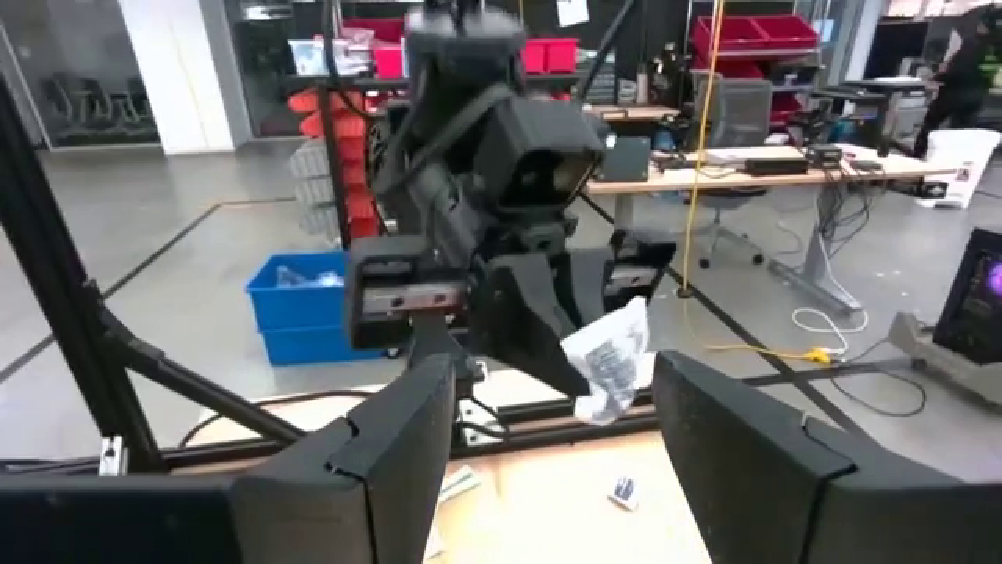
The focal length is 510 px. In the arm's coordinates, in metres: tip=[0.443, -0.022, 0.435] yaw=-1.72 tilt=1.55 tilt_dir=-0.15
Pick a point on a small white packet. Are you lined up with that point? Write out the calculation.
Small white packet: pixel (606, 345)
Spot straight below the gripper: below the image
Error right in the image ≈ 0.028 m
Error up in the image ≈ 0.081 m
Image right, in the arm's axes = (cos(yaw), sin(yaw)) = (cos(-1.72), sin(-1.72)) = (-0.149, -0.989)
Image up, in the arm's axes = (-sin(yaw), cos(yaw)) = (0.989, -0.149)
Move = error right × image right + error up × image up = 0.028 × (-0.149, -0.989) + 0.081 × (0.989, -0.149) = (0.076, -0.040) m
New position = tip + move = (0.443, -0.022) + (0.076, -0.040) = (0.519, -0.062) m
Distance to move = √(0.076² + (-0.040)²) = 0.086 m
Lined up (within 0.02 m)? 0.086 ≥ 0.02, so no
